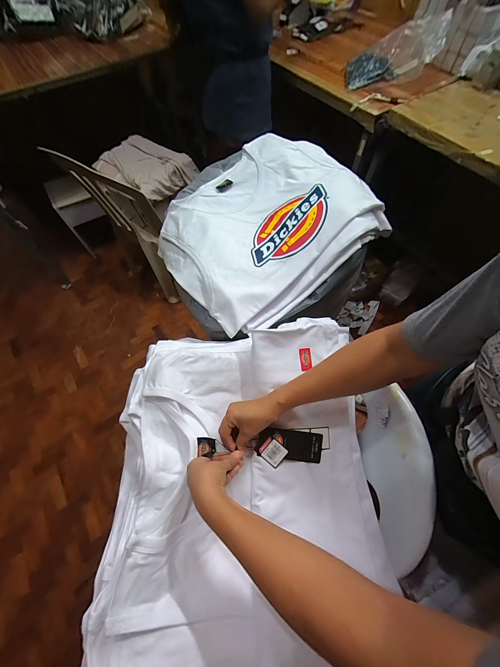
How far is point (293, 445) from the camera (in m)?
0.427
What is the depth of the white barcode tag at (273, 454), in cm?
42.5
